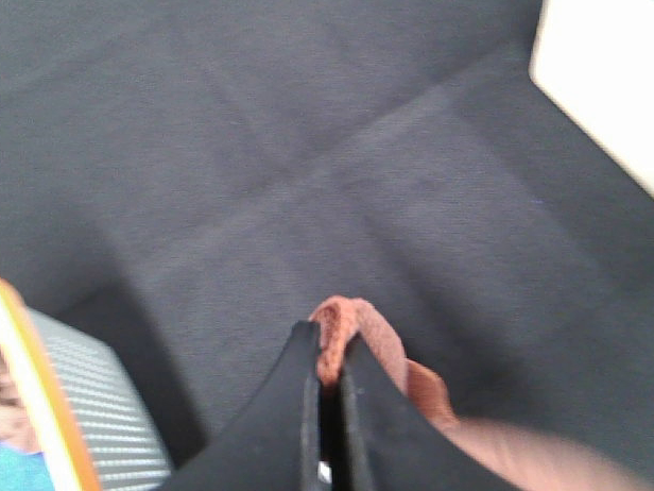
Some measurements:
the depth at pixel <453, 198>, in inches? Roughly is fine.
I'd say 21 in.
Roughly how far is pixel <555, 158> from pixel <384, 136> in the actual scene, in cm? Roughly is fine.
It comes to 17 cm.
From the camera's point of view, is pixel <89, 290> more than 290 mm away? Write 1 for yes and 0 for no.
1
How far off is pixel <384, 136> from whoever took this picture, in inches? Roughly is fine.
22 in or so.
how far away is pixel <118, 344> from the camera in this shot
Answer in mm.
Pixel <118, 344> sits about 524 mm away.
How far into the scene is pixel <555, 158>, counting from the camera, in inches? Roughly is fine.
The camera is 21 in from pixel <555, 158>.
